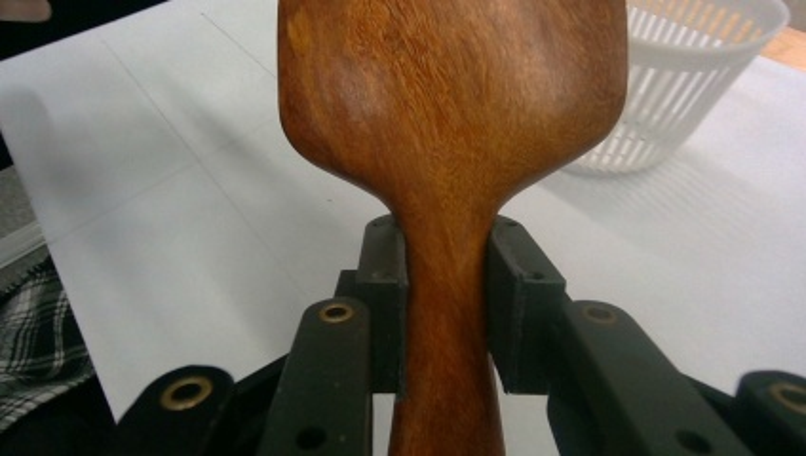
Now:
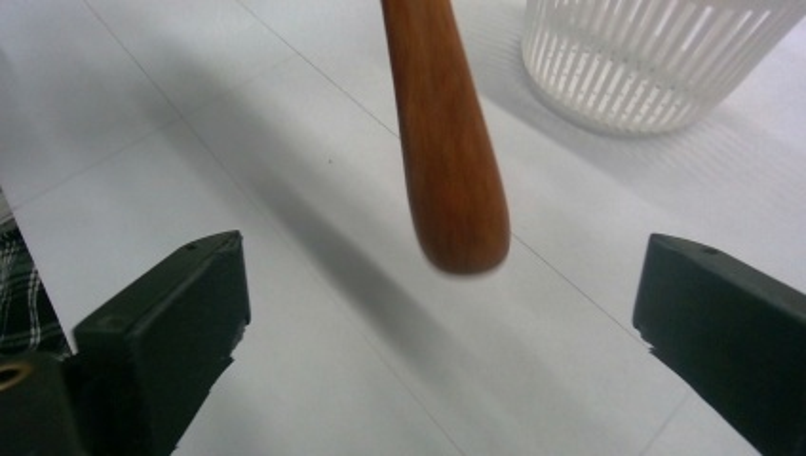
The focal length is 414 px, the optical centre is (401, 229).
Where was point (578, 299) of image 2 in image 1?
hidden
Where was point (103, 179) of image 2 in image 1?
[127, 216]
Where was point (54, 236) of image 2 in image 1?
[82, 267]
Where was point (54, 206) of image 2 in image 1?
[83, 240]
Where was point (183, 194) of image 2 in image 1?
[197, 230]
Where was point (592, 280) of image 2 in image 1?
hidden
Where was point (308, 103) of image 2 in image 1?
hidden
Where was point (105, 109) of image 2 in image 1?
[131, 153]
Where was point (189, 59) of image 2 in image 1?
[206, 109]
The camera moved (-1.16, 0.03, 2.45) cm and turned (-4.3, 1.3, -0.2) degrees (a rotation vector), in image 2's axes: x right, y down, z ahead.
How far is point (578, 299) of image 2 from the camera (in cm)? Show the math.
Match in image 1: hidden, so can't triangulate
Estimated depth ≈ 19.8 cm
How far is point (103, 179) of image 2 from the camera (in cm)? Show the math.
Match in image 1: (127, 216)
Lens distortion: small
With the camera's turn undone = (127, 216) rotated by (4.3, -1.3, 0.2) degrees = (112, 183)
Disparity in x = 112 − 103 = 9 px, too small to triangulate
Estimated depth ≈ 24.6 cm
